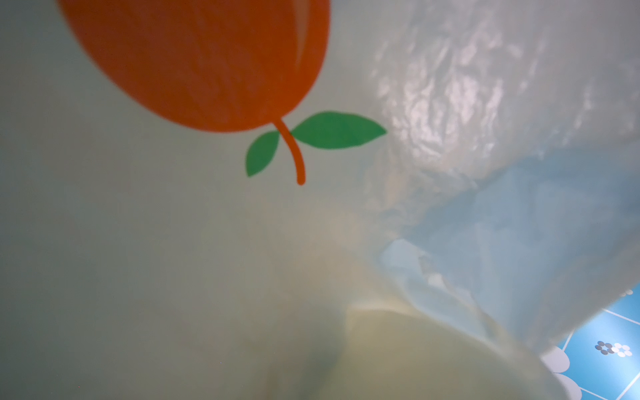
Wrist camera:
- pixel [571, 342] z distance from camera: 62.1 cm
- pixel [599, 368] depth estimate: 60.0 cm
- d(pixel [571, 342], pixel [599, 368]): 7.7 cm
